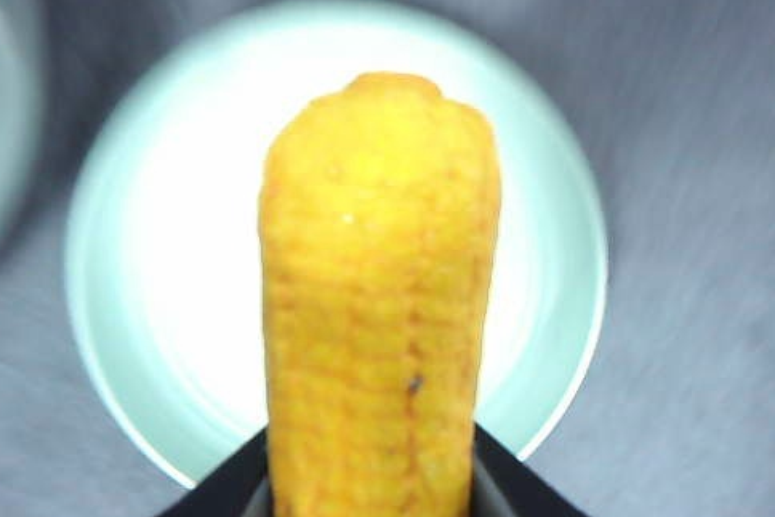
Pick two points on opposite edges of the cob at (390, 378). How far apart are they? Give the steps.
Actual size ≈ 2.9 cm
Endpoints: (266, 378), (477, 378)
Apparent size = 477 − 266 = 211 px
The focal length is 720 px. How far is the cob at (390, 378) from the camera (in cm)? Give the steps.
Depth = focal length × actual size / apparent size = 720 × 2.9 / 211 = 9.9 cm
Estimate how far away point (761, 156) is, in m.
0.29
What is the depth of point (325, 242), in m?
0.09
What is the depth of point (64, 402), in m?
0.30
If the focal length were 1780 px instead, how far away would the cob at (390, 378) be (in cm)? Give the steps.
Depth = focal length × actual size / apparent size = 1780 × 2.9 / 211 = 24.5 cm
